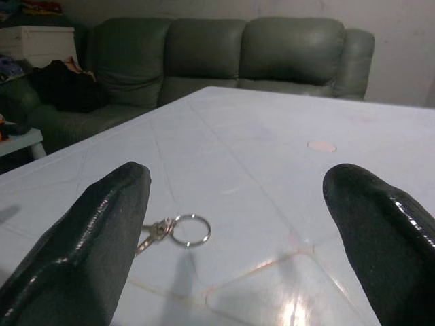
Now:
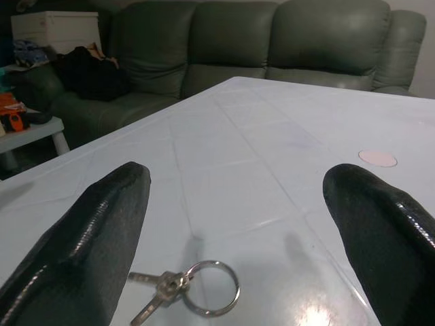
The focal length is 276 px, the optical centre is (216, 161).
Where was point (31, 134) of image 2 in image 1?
[10, 145]
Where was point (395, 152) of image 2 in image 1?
[337, 142]
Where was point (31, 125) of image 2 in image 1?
[10, 136]
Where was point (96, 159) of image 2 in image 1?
[90, 153]
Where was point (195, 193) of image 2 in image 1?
[175, 174]
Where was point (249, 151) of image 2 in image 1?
[219, 144]
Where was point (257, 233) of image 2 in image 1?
[225, 198]
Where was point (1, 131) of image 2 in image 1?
out of view
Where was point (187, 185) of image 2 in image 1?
[169, 169]
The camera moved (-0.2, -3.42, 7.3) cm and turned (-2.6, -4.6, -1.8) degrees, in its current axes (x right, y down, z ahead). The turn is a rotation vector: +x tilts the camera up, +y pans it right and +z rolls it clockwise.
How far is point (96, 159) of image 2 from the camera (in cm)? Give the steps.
In image 1: (90, 153)
Lens distortion: small
Without the rotation = (90, 153) rotated by (2.6, 4.6, 1.8) degrees = (116, 137)
Disparity in y = 137 - 159 = -22 px
Pixels from centre = 137 - 161 = -24 px
Depth = (focal length · move down - pixels from centre · move ahead) / disparity = (276 · (-3.42) - (-24) · 7.3) / (-22) = (-943.92 - (-175.2)) / (-22) = -768.72 / (-22) = 34.9 cm
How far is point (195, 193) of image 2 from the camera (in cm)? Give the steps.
In image 1: (175, 174)
Lens distortion: small
Without the rotation = (175, 174) rotated by (2.6, 4.6, 1.8) degrees = (197, 160)
Disparity in y = 160 - 193 = -33 px
Pixels from centre = 160 - 161 = -1 px
Depth = (focal length · move down - pixels from centre · move ahead) / disparity = (276 · (-3.42) - (-1) · 7.3) / (-33) = (-943.92 - (-7.3)) / (-33) = -936.62 / (-33) = 28.4 cm
